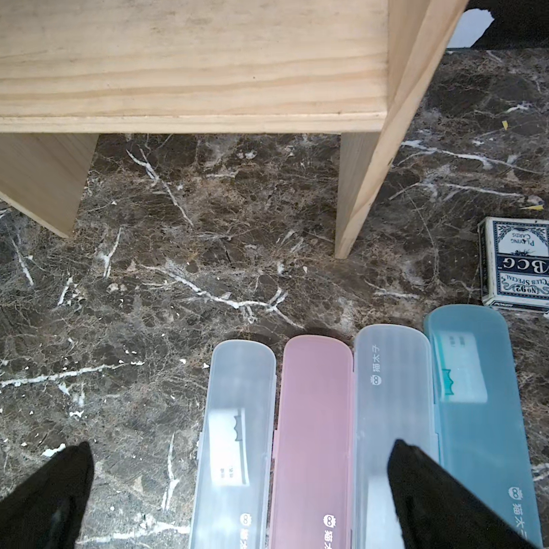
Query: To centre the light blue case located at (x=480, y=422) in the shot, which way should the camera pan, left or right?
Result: right
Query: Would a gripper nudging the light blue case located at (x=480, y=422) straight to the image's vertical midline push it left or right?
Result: left
